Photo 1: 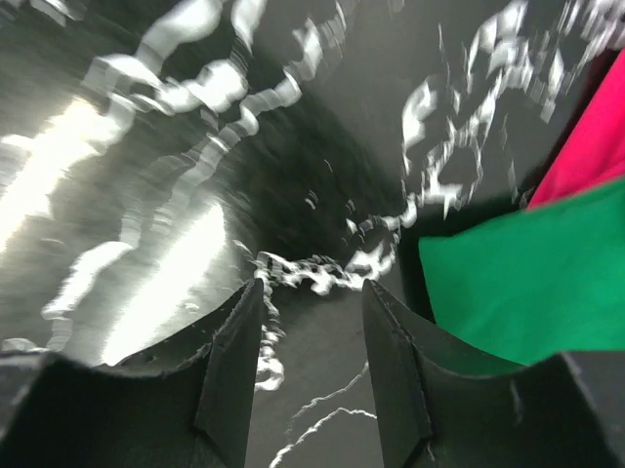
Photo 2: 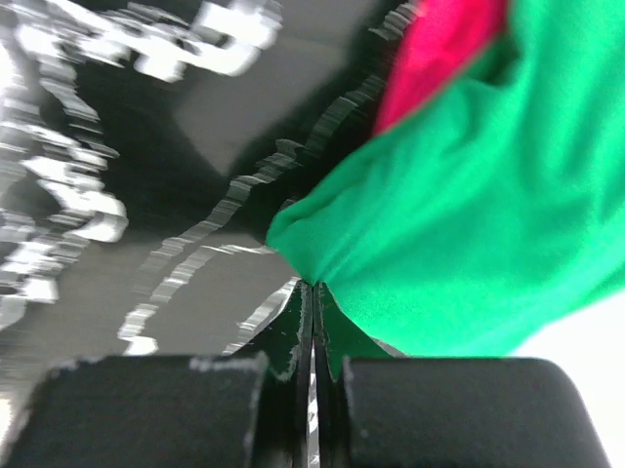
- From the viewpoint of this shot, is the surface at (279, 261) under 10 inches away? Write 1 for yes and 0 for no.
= 1
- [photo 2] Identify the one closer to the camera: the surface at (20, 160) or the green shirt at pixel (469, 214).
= surface at (20, 160)
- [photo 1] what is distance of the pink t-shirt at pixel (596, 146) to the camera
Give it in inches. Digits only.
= 6.9
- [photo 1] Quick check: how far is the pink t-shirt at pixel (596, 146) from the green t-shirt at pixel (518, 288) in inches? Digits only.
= 3.1
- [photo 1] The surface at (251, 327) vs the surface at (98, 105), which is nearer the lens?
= surface at (251, 327)
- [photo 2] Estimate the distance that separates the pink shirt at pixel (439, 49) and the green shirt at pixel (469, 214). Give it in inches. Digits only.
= 2.8
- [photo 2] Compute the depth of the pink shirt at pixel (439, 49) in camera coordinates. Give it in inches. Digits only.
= 6.2
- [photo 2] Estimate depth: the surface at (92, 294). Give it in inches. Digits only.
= 5.4
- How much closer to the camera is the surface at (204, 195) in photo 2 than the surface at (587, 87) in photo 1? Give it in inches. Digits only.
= 1.5
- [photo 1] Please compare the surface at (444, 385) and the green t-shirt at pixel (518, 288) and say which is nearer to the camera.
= surface at (444, 385)
